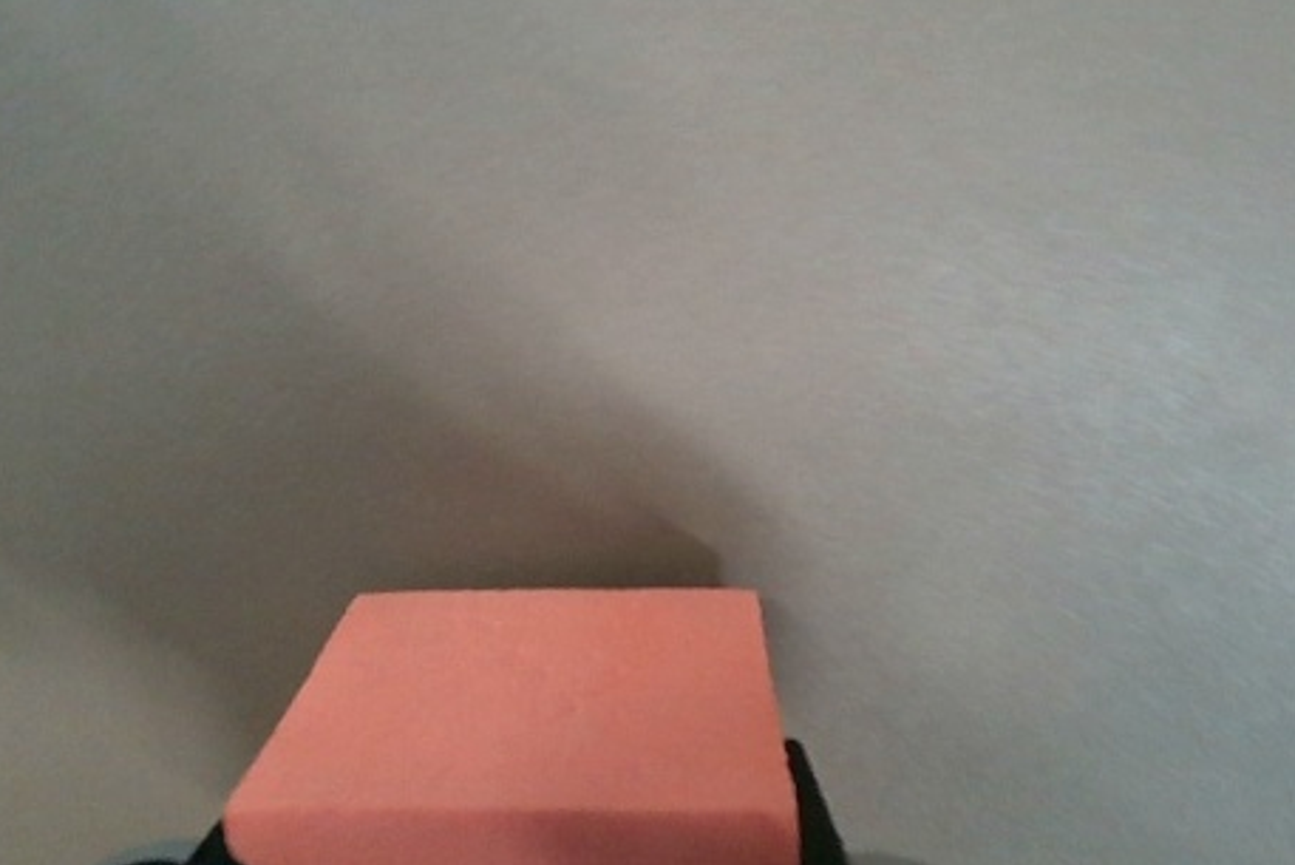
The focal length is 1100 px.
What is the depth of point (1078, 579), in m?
0.172
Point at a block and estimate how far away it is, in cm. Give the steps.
Position in the image: (511, 826)
Endpoints: (228, 832), (797, 832)
Apparent span = 797 - 228 = 569 px
Actual span ≈ 6.0 cm
Distance from the camera = focal length · actual span / apparent span = 1100 · 6.0 / 569 = 11.6 cm
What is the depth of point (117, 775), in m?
0.190
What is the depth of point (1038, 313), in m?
0.163
